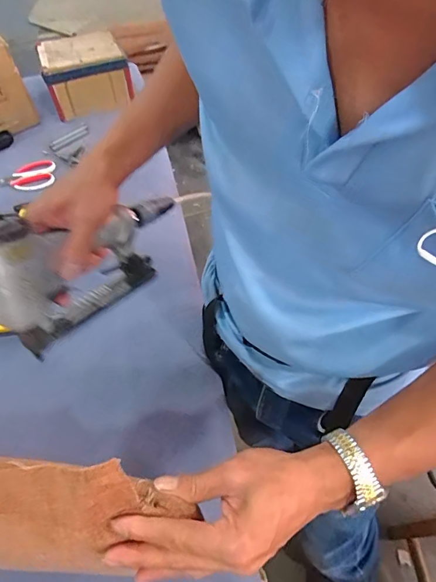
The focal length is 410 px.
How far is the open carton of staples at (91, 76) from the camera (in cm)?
108.0
